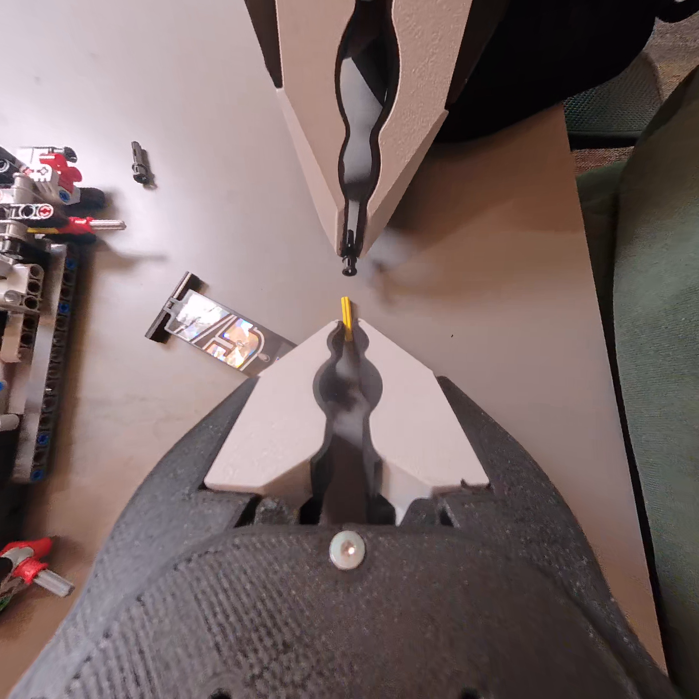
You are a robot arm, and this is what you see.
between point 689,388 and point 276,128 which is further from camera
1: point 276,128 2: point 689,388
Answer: 1
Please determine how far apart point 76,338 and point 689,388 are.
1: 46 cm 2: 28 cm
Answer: 2
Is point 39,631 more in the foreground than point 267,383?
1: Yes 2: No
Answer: 2
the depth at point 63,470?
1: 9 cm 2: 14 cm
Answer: 2
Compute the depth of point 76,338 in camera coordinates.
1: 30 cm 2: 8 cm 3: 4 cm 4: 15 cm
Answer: 4
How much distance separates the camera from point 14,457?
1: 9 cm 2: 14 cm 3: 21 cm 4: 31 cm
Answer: 2
